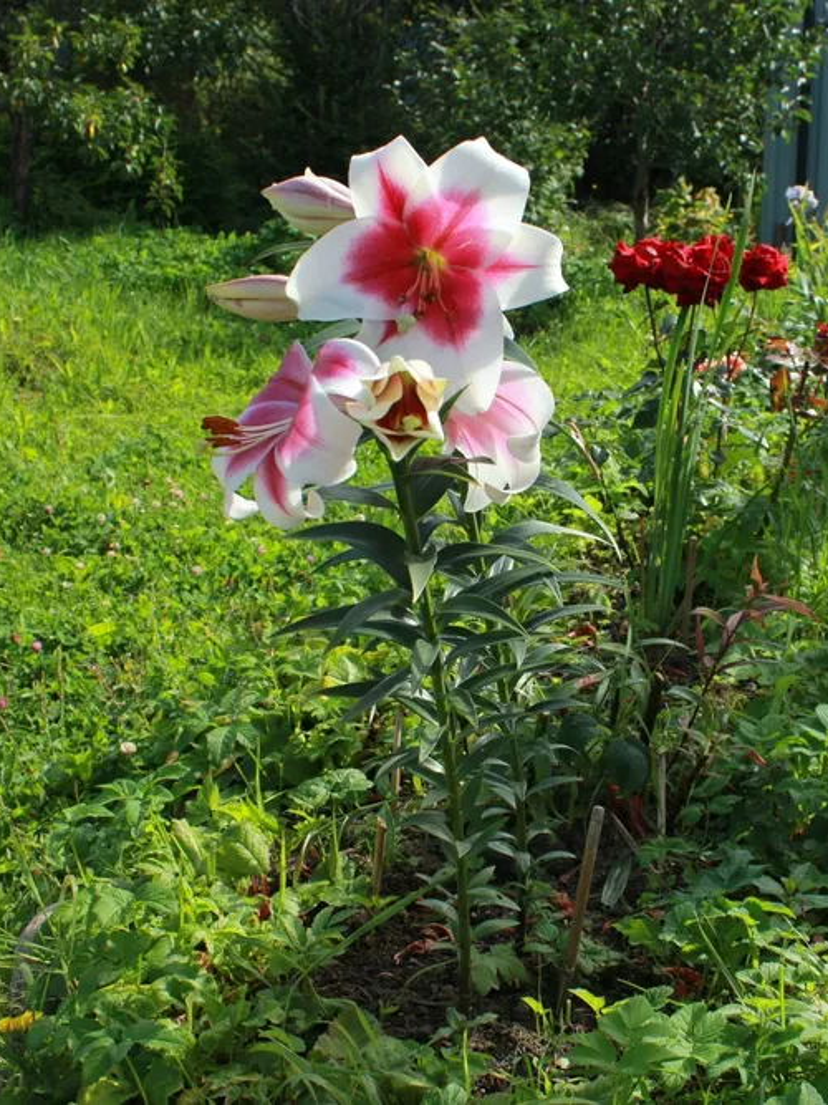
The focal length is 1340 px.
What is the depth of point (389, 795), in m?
2.00
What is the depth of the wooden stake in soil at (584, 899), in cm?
167.8
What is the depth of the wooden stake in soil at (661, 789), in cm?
212.7
